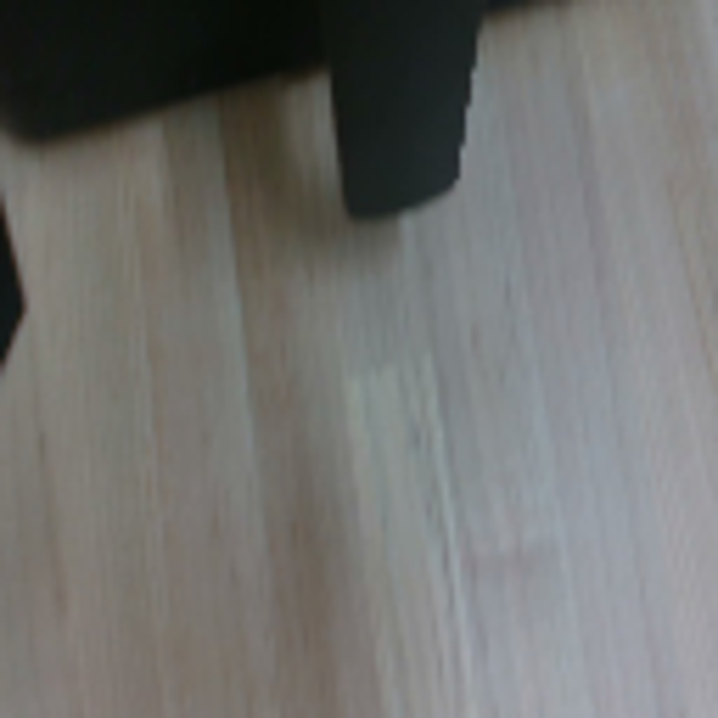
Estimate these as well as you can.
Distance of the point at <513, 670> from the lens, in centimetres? ~22.3 centimetres
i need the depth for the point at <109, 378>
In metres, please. ~0.245 metres
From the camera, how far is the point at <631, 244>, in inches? ~9.4 inches
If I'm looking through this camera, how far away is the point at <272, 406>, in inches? ~9.4 inches
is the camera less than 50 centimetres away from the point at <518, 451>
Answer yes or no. yes
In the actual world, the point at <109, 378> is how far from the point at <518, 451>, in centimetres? ~14.3 centimetres
